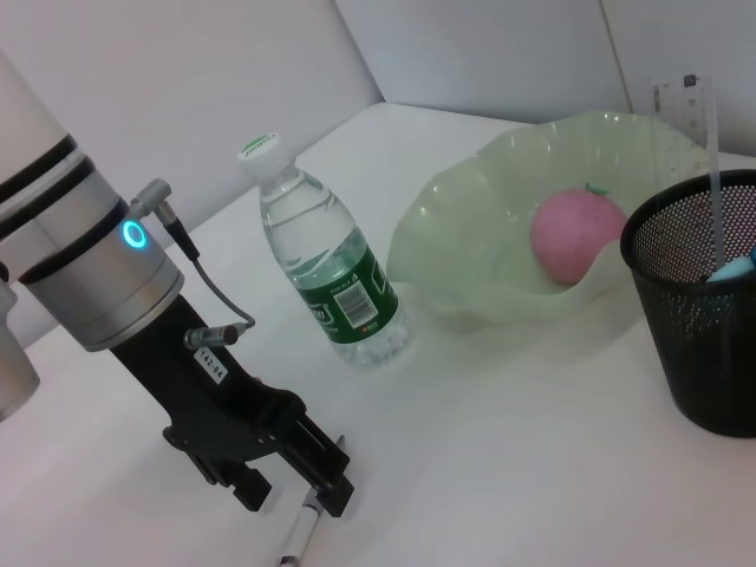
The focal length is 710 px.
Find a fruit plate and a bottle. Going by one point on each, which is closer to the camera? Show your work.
Fruit plate: at (461, 242), depth ~ 56.1 cm
Bottle: at (319, 247), depth ~ 46.7 cm
Compare the depths: 46.7 < 56.1
Answer: bottle
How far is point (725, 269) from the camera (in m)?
0.29
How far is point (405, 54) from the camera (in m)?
0.82
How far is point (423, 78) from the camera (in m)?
0.82
